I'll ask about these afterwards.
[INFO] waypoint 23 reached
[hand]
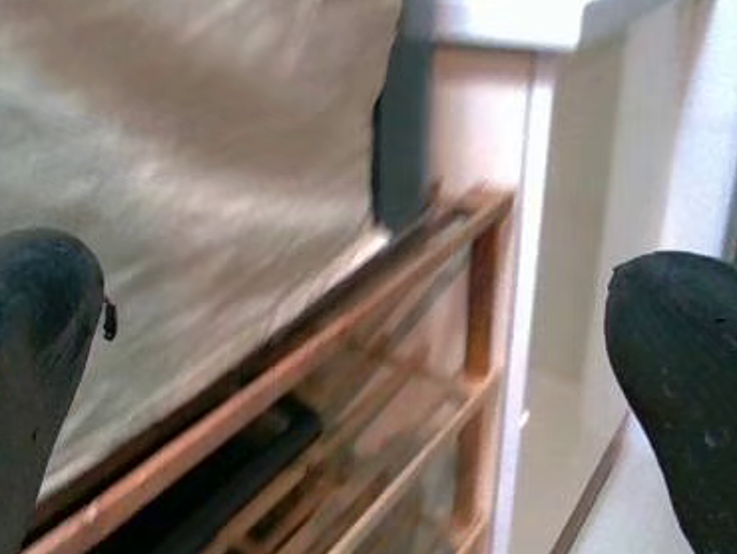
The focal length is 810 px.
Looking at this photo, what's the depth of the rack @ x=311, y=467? roughly 27.7 inches
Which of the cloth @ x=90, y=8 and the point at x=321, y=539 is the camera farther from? the point at x=321, y=539
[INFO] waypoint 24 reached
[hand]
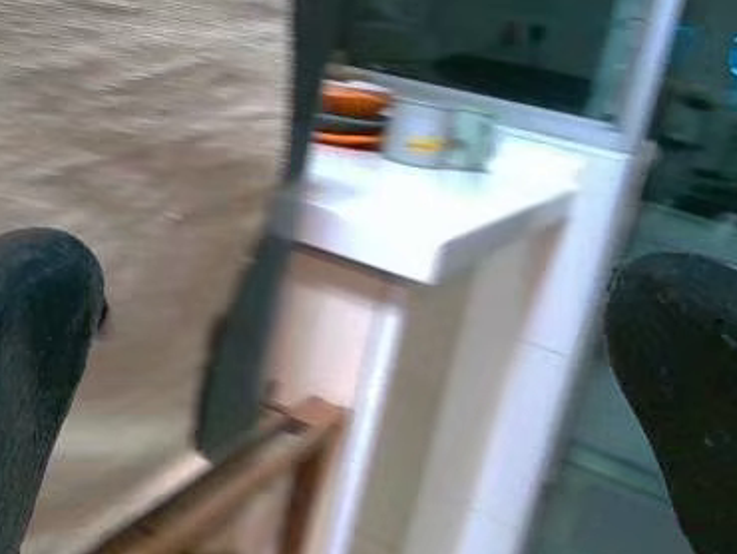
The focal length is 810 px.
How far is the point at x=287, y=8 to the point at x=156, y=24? roughly 4.1 inches
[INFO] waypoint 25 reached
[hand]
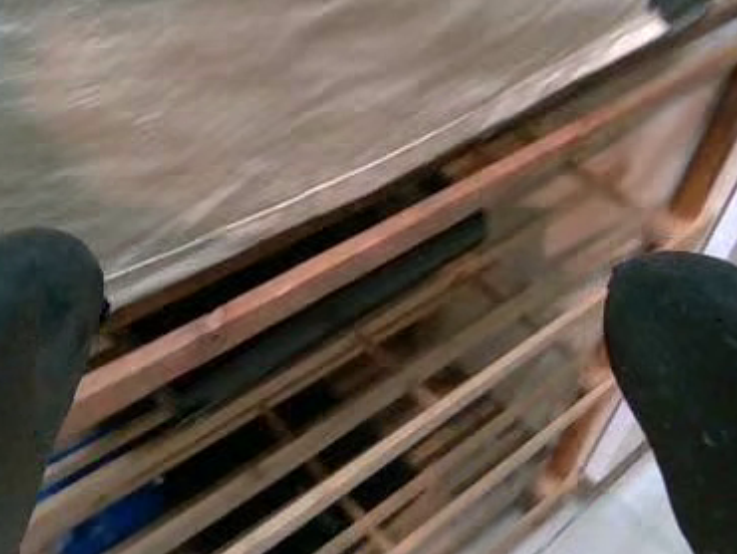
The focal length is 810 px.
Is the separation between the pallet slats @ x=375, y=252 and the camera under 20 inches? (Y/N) Y
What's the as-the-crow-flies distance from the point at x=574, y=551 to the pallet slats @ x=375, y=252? roughly 29.0 inches
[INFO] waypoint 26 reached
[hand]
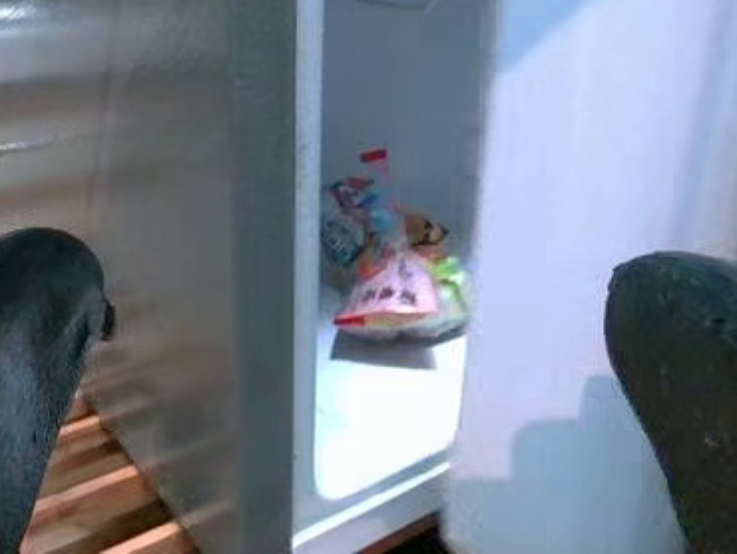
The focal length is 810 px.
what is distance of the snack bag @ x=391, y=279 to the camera roughly 18.3 inches
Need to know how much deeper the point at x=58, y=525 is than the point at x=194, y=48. roughly 5.8 inches
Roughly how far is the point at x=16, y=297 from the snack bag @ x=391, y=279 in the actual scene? roughly 15.4 inches
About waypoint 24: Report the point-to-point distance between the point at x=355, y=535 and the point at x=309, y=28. roughly 18.9 inches
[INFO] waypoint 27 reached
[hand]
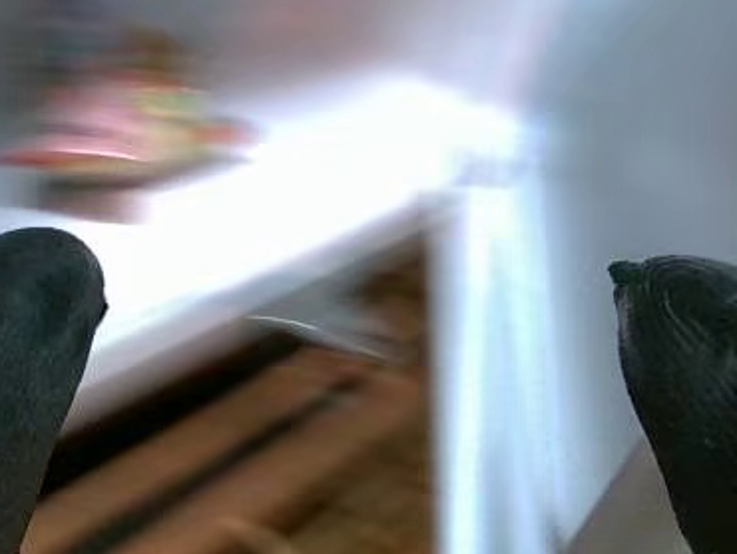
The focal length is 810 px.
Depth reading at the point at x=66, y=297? roughly 3.5 inches
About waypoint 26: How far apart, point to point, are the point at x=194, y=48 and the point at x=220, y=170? roughly 1.5 inches
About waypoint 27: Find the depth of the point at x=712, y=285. roughly 3.4 inches
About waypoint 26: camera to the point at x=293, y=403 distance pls roughly 11.4 inches
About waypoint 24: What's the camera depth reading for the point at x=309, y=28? roughly 18.5 inches
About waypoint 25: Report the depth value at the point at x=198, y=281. roughly 10.4 inches
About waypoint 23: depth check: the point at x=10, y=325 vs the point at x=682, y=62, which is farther the point at x=682, y=62
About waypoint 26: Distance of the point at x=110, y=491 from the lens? roughly 15.6 inches
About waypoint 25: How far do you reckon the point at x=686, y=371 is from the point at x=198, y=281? roughly 7.8 inches
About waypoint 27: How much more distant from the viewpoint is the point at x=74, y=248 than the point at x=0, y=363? roughly 0.8 inches
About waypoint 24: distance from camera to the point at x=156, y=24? roughly 12.9 inches
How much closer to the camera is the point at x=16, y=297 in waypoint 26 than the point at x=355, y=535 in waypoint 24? 26.9 inches
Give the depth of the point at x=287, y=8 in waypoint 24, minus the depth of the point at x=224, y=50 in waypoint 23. 2.1 inches
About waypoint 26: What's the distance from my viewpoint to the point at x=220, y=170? roughly 9.5 inches
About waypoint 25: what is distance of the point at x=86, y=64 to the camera roughly 7.3 inches
